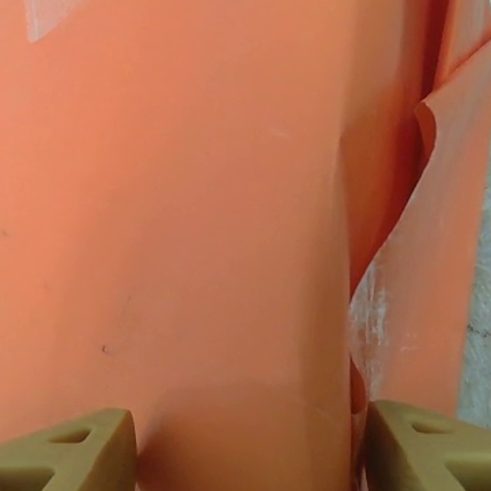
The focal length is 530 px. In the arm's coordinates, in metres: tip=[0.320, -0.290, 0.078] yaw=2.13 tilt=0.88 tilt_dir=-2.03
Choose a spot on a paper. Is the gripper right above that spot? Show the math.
Paper: at (153, 184)
Where the gripper would land: (246, 426)
Offset right in the picture ≈ -0.012 m
Offset up in the picture ≈ 0.043 m
Picture right, in the arm's axes = (cos(yaw), sin(yaw)) = (cos(2.13), sin(2.13)) = (-0.531, 0.848)
Picture up, in the arm's axes = (-sin(yaw), cos(yaw)) = (-0.848, -0.531)
Move = offset right · picture right + offset up · picture up = -0.012 · (-0.531, 0.848) + 0.043 · (-0.848, -0.531) = (-0.030, -0.033) m
Target = tip + move = (0.320, -0.290) + (-0.030, -0.033) = (0.290, -0.323) m
Length of the move = √((-0.030)² + (-0.033)²) = 0.045 m
Lined up (within 0.02 m)? 0.045 ≥ 0.02, so no
